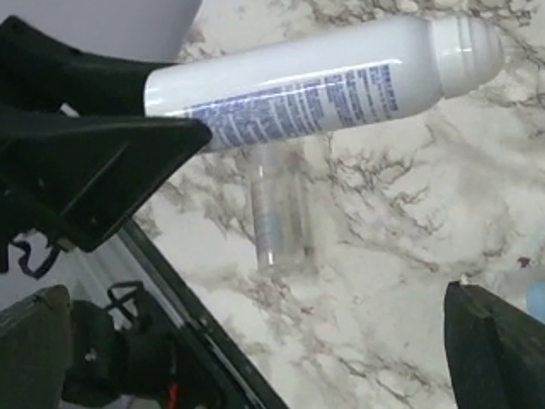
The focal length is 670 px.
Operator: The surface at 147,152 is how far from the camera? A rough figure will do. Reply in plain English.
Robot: The depth is 30 cm.
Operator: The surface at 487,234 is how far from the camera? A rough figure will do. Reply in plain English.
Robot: The depth is 45 cm.
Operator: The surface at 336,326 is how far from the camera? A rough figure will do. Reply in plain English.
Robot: The depth is 54 cm.
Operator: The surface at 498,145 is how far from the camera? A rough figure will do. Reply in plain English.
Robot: The depth is 45 cm.
